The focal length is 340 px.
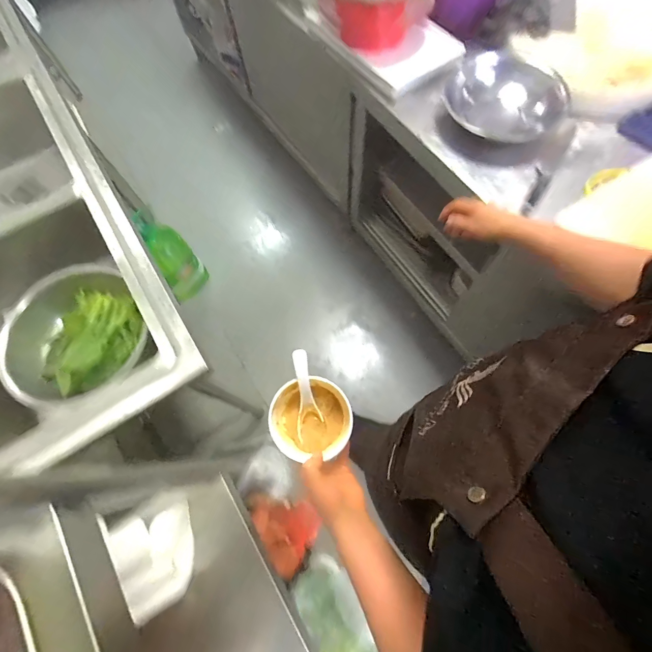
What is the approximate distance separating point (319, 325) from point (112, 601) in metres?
1.430

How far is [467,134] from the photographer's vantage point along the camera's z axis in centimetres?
76.2

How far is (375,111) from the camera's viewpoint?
946 millimetres

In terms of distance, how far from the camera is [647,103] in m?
0.816

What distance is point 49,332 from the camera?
2.971ft

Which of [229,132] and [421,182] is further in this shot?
[229,132]

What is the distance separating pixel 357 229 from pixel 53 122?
3.552ft

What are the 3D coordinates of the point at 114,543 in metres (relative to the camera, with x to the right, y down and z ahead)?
(-0.383, 0.393, 0.606)

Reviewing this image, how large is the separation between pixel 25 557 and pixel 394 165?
1130 millimetres

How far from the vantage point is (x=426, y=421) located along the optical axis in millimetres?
402

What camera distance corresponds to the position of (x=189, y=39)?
216.0 cm

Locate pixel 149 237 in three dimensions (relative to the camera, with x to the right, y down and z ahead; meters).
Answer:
(-0.709, -0.355, 1.348)

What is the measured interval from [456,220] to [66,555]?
65.7 centimetres

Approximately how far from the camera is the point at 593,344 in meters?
0.268

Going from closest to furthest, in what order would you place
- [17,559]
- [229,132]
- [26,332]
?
[17,559], [26,332], [229,132]

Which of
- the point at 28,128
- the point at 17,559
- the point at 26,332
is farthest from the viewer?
the point at 28,128

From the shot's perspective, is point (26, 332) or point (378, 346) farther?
point (378, 346)

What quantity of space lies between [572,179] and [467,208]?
435 millimetres

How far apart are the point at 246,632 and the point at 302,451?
493 mm

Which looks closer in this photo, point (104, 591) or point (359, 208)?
point (104, 591)

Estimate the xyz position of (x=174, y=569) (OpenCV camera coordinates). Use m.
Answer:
(-0.282, 0.455, 0.625)

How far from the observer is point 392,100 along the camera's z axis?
34.49 inches

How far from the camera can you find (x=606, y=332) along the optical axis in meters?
0.269
